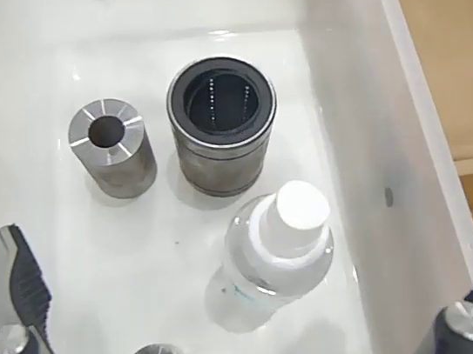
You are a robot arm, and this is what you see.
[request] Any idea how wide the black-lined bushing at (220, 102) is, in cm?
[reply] Somewhere near 4.8 cm.
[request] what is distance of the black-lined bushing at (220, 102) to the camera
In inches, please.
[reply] Somewhere near 8.6 in.
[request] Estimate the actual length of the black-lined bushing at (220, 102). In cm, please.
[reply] It's about 7.4 cm long.
